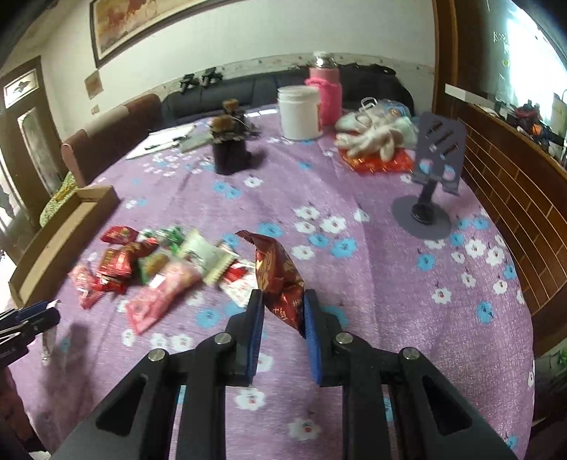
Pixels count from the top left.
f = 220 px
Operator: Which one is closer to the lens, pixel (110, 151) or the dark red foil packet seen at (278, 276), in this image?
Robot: dark red foil packet seen at (278, 276)
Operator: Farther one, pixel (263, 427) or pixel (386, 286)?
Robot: pixel (386, 286)
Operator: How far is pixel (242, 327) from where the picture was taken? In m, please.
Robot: 0.081
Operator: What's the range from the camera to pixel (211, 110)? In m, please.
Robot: 1.337
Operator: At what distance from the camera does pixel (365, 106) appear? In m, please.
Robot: 1.154
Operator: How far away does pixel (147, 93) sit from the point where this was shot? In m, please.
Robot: 1.466
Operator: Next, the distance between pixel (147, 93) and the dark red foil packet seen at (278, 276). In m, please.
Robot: 2.256
